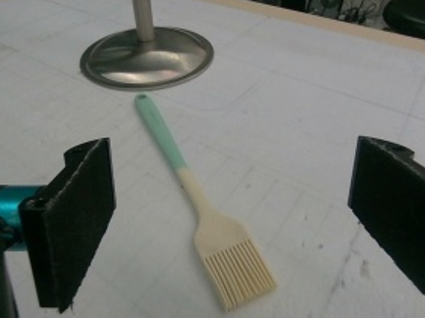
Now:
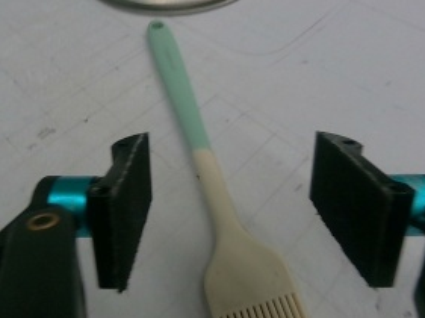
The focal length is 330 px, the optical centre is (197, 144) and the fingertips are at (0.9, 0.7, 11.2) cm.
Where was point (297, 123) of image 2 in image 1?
[244, 149]
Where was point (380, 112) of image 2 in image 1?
[297, 138]
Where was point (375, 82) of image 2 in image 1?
[293, 120]
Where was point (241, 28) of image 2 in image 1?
[200, 94]
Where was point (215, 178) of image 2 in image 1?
[193, 184]
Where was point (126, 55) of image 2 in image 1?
[121, 117]
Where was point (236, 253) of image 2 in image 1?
[213, 224]
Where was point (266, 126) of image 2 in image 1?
[223, 153]
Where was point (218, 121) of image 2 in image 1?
[191, 152]
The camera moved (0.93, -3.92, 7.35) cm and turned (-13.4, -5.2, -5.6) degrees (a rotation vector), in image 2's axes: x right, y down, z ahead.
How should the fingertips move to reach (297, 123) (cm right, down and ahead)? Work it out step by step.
Same point in image 1: (244, 149)
Lens distortion: small
With the camera's turn undone = (244, 149) rotated by (13.4, 5.2, 5.6) degrees = (280, 76)
Parallax in y = 76 − 123 = -47 px
Pixels from centre = 76 − 144 = -68 px
Depth = (focal length × move down − pixels from centre × move ahead) ÷ parallax = (330 × (-3.92) − (-68) × 7.35) ÷ (-47) = (-1293.6 − (-499.8)) ÷ (-47) = -793.8 ÷ (-47) = 16.9 cm
Right of the camera = (x − centre x) × depth ÷ focal length = (297 − 197) × 16.9 ÷ 330 = 5.1 cm
Down from the camera = (y − centre y) × depth ÷ focal length = (123 − 144) × 16.9 ÷ 330 = -1.1 cm
From the fingertips = (right, down, depth) − fingertips = (5.1, -1.1, 16.9) − (0.9, 0.7, 11.2) = (4.2, -1.8, 5.7) cm
Would the fingertips close on that exact spot? no
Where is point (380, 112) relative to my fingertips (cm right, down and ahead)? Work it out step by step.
Same point in image 1: (297, 138)
Lens distortion: small
With the camera's turn undone = (297, 138) rotated by (13.4, 5.2, 5.6) degrees = (338, 70)
Parallax in x = 338 − 380 = -42 px
Pixels from centre = 338 − 197 = 141 px
Depth = (focal length × move right − pixels from centre × move ahead) ÷ parallax = (330 × 0.93 − 141 × 7.35) ÷ (-42) = (306.9 − 1036.35) ÷ (-42) = -729.45 ÷ (-42) = 17.4 cm
Right of the camera = (x − centre x) × depth ÷ focal length = (380 − 197) × 17.4 ÷ 330 = 9.6 cm
Down from the camera = (y − centre y) × depth ÷ focal length = (112 − 144) × 17.4 ÷ 330 = -1.7 cm
From the fingertips = (right, down, depth) − fingertips = (9.6, -1.7, 17.4) − (0.9, 0.7, 11.2) = (8.7, -2.4, 6.2) cm
Would the fingertips close on that exact spot? no
